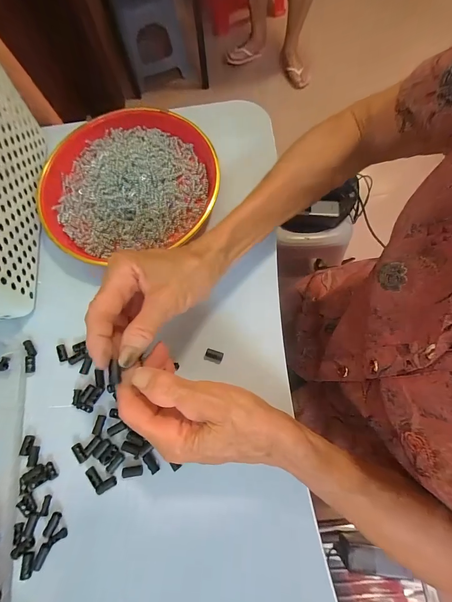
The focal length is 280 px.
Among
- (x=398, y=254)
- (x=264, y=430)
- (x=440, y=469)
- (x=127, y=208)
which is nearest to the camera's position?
(x=264, y=430)

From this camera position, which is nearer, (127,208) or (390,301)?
(390,301)

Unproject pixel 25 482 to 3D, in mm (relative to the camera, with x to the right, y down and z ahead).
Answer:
(-194, 176, 254)

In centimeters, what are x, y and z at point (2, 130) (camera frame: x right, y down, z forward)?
(-24.4, -18.5, 29.5)

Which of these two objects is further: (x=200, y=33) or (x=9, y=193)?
(x=200, y=33)

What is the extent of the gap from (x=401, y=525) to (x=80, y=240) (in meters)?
0.42

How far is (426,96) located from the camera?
221 millimetres

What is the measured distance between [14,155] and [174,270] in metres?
0.27

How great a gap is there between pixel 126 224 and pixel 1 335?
0.617ft

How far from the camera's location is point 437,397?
19.6 centimetres

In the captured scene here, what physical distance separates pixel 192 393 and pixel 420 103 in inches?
10.96

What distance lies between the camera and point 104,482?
0.25 m

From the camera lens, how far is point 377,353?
0.855 ft

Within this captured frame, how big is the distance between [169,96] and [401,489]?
6.533ft

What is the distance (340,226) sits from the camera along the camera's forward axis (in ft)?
2.59

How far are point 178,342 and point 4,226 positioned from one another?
0.718 ft

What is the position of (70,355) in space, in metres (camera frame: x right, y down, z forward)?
(-0.171, 0.060, 0.293)

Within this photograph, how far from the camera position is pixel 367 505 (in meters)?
0.21

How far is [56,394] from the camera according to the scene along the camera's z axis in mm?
285

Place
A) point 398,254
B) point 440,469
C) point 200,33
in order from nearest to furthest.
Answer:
1. point 440,469
2. point 398,254
3. point 200,33

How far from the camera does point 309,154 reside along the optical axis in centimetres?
26.9

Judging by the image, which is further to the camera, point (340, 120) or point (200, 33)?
point (200, 33)

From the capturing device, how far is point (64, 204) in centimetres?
34.8
